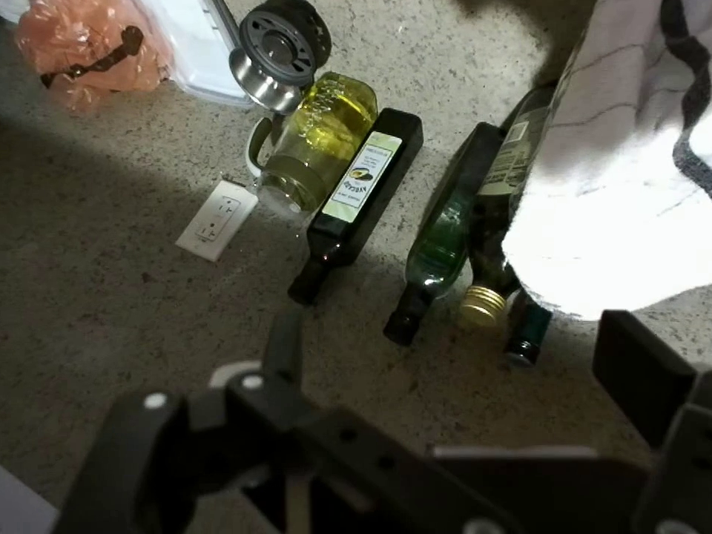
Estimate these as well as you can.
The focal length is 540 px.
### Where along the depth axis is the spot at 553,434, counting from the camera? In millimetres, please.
Roughly 519 millimetres

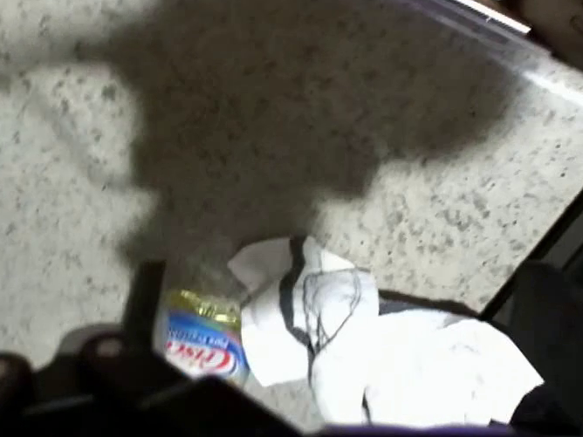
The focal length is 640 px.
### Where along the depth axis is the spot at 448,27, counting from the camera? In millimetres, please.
Roughly 441 millimetres

